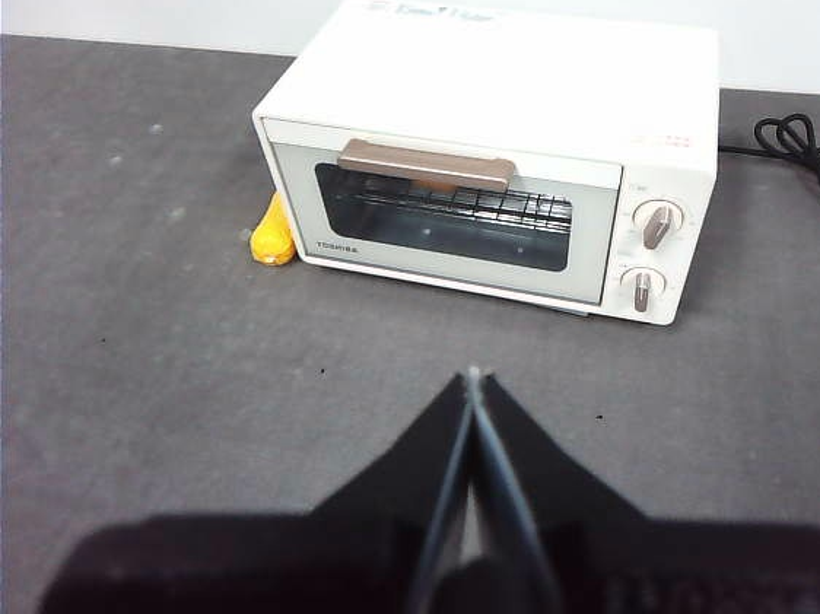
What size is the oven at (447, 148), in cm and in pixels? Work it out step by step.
Real span ≈ 35.5 cm
Opposite edges: (254, 124), (713, 182)
Apparent span = √((713 - 254)² + (182 - 124)²) = 463 px
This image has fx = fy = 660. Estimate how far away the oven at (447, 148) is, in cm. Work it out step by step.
Depth = focal length × real span / apparent span = 660 × 35.5 / 463 = 50.6 cm
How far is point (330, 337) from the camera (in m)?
0.62
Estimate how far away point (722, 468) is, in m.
0.52
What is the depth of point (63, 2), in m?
0.97
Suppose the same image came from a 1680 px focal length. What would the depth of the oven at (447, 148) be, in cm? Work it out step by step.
Depth = focal length × real span / apparent span = 1680 × 35.5 / 463 = 128.8 cm
